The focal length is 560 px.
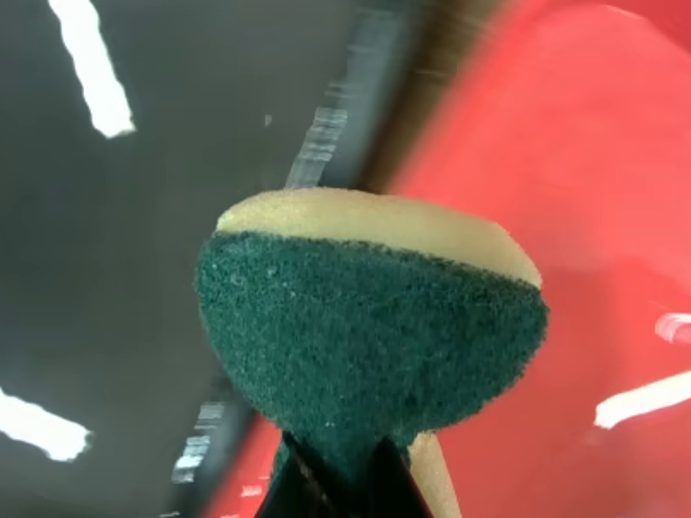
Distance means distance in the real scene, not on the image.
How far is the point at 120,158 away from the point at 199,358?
0.242ft

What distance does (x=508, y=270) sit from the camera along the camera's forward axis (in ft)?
0.29

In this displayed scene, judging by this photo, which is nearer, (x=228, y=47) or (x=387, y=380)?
(x=387, y=380)

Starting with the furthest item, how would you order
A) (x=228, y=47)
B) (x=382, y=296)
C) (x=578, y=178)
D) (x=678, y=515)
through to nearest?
(x=678, y=515)
(x=578, y=178)
(x=228, y=47)
(x=382, y=296)

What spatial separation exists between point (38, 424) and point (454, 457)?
156 mm

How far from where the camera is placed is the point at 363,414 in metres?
0.09

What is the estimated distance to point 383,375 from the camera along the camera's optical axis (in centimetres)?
8.5

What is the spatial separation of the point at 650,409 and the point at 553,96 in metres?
0.13

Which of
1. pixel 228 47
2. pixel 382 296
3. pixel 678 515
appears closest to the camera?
pixel 382 296

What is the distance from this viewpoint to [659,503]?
0.23 meters

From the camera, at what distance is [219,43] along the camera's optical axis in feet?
0.59

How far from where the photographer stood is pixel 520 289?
8.8cm

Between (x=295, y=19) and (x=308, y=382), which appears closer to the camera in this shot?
(x=308, y=382)

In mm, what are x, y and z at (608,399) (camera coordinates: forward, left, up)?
(219, -105, -56)

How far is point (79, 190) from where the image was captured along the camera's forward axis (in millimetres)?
184

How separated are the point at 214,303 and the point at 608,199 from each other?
16.6 cm

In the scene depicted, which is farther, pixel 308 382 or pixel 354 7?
pixel 354 7

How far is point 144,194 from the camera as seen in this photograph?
186 mm

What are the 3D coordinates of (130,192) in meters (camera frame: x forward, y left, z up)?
(0.186, 0.072, 0.022)

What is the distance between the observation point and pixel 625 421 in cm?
22.2

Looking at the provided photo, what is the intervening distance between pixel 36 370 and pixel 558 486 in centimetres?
20.7

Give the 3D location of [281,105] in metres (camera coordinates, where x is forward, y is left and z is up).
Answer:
(0.185, 0.021, 0.051)

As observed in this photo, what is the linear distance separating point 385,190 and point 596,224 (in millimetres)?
80
